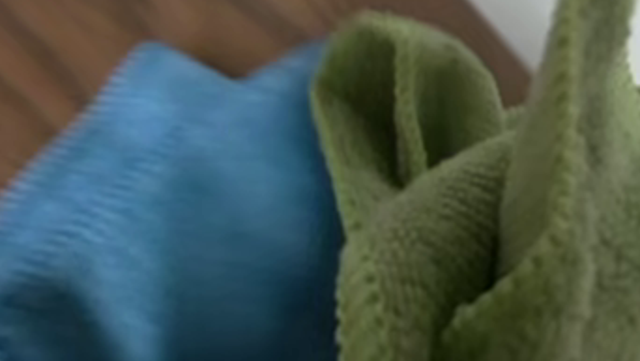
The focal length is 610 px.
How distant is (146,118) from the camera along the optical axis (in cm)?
19.1

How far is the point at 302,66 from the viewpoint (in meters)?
0.21

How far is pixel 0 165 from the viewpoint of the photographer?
182 mm

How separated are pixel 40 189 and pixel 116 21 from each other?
0.186ft

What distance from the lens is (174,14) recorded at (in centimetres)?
20.8

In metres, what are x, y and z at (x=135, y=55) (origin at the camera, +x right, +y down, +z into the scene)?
(-0.055, -0.038, 0.200)

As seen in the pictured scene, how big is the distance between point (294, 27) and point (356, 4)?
1.12 inches

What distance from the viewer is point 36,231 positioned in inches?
6.88

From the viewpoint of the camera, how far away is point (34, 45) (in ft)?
0.63

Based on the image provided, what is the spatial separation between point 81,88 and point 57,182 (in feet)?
0.10

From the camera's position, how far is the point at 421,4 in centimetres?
24.5

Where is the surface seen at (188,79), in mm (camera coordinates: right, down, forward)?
(-40, -31, 200)

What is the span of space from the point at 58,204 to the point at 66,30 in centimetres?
5.4

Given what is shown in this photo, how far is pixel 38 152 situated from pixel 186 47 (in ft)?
0.18

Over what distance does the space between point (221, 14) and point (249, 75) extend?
0.02 meters

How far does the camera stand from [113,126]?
7.49 inches

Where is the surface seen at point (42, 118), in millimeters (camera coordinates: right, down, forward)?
(-77, -17, 188)

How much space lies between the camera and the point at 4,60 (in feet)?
0.62
